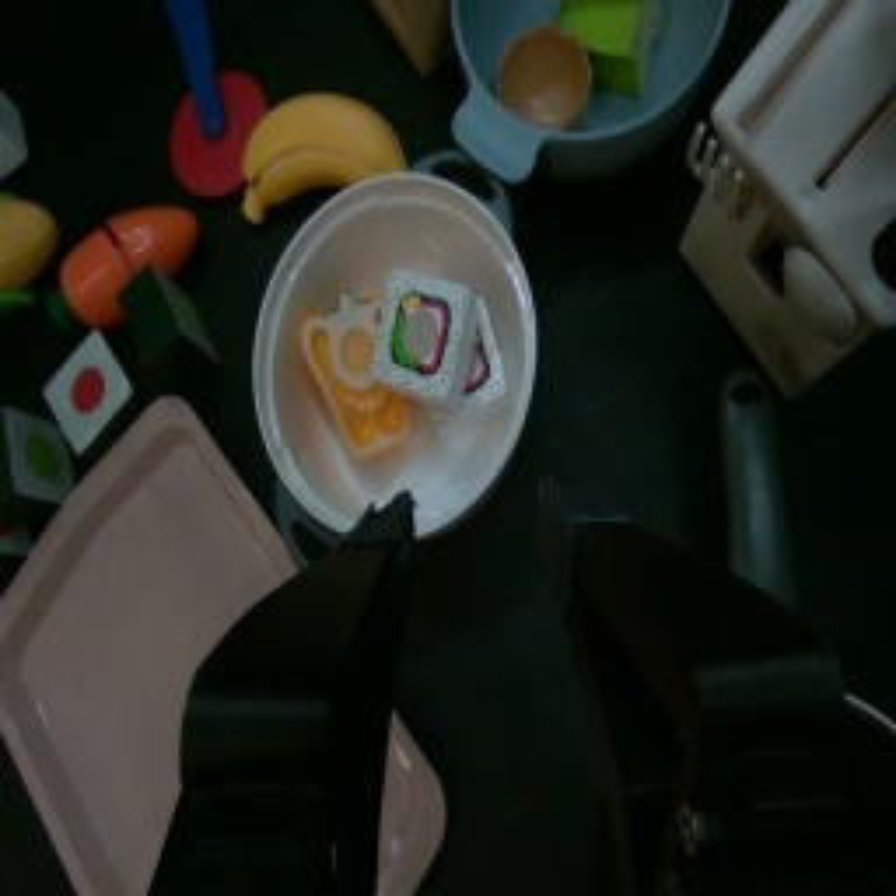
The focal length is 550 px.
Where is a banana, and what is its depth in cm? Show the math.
Pixel: (316, 148)
Endpoints: (243, 171), (384, 120)
Size in pixels = sqrt((384 - 243)^2 + (171 - 120)^2) = 150 px
Physical size ≈ 8.8 cm
Depth = focal length * physical size / size in pixels = 550 * 8.8 / 150 = 32.3 cm
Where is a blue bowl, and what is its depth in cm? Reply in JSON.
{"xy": [645, 124], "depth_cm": 23.2}
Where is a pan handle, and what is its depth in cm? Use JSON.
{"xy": [754, 456], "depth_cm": 22.5}
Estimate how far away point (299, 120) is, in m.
0.32
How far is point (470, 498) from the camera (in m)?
0.22
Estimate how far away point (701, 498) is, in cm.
26.2
